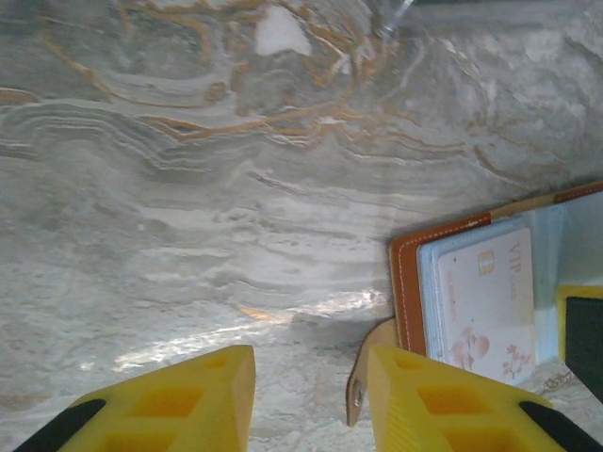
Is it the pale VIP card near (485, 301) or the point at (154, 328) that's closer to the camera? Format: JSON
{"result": "point at (154, 328)"}
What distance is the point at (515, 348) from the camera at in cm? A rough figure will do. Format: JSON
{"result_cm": 20}
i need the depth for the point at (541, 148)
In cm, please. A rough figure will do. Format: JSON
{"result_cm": 19}
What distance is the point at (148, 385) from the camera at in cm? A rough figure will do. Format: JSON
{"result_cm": 7}
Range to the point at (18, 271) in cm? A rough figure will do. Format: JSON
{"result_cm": 13}
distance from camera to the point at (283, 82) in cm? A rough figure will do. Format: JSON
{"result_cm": 14}
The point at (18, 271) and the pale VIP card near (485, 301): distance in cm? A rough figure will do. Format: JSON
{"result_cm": 20}
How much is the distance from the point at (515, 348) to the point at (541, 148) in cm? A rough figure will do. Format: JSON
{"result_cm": 11}
